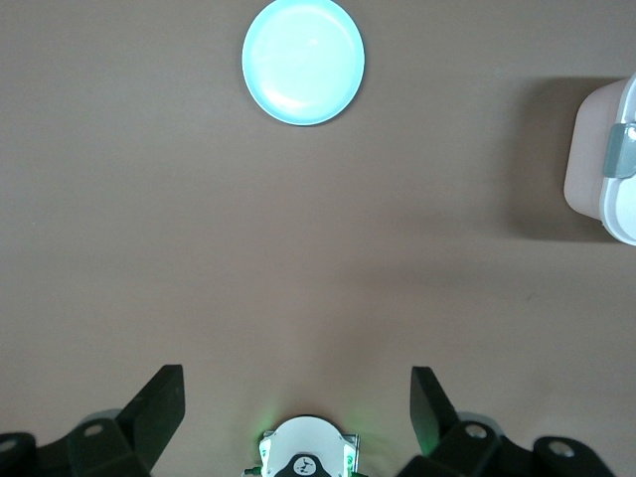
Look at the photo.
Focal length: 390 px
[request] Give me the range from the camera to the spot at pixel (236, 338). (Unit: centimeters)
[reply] 71.0 cm.
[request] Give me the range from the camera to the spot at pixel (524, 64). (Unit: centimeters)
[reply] 58.5 cm.
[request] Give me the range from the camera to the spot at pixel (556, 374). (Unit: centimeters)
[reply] 70.6 cm.
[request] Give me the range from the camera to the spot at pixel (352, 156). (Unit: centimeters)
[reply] 62.6 cm.
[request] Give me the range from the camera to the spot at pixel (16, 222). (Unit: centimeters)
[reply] 67.1 cm.
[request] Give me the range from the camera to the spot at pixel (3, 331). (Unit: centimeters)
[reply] 72.2 cm.
